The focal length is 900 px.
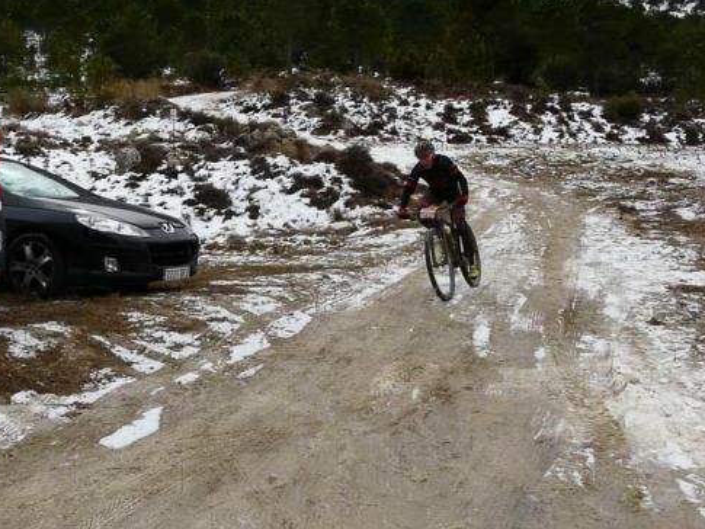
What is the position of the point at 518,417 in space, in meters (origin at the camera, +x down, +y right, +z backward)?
(0.99, 1.07, -6.12)

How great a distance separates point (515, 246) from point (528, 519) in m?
9.37

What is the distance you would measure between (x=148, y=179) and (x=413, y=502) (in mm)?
14575

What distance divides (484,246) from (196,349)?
696 cm

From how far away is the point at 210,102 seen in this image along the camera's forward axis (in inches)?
1194

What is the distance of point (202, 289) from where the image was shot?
1008 centimetres

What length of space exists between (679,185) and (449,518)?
775 inches

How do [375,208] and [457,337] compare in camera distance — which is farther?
[375,208]

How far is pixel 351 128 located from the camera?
26882mm

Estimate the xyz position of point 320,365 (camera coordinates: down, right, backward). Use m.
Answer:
(0.79, -0.26, -7.24)

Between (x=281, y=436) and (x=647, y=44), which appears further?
(x=647, y=44)

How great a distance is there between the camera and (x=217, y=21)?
54.7 metres

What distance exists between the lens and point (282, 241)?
1453cm

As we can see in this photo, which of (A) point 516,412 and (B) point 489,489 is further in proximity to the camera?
(A) point 516,412

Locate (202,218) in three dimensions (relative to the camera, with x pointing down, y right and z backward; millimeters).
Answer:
(-825, -2706, -16028)

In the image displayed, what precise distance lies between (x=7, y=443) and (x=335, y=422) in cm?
201

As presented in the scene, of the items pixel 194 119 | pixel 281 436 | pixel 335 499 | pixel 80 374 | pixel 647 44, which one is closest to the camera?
pixel 335 499

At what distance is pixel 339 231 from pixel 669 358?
837 cm

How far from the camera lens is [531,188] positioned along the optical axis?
21.4m

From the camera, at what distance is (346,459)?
5231 millimetres

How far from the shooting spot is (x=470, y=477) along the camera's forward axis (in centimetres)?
506

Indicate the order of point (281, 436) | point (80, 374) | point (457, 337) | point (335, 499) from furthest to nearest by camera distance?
point (457, 337) → point (80, 374) → point (281, 436) → point (335, 499)

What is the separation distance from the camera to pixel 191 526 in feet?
13.9
